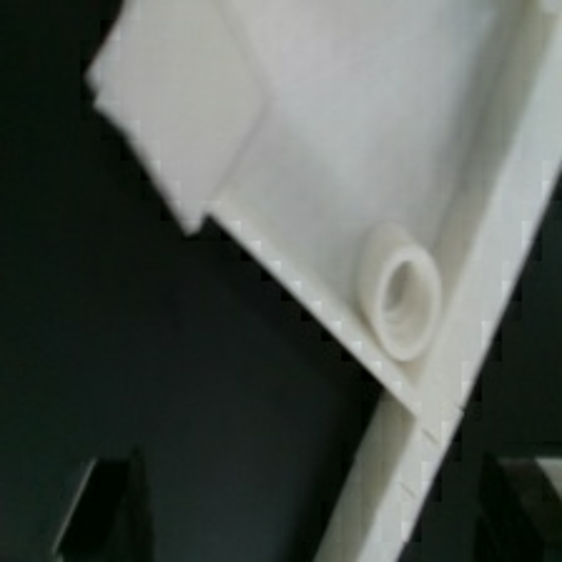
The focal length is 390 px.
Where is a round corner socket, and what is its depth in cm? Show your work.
Location: (402, 294)
Edges: (357, 293), (440, 293)
Size in the image = 440 - 357 = 83 px
Actual size: about 3.8 cm
Depth = focal length * actual size / size in the image = 390 * 3.8 / 83 = 17.9 cm
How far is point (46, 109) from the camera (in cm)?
16.6
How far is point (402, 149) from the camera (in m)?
0.200
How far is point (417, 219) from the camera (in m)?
0.205
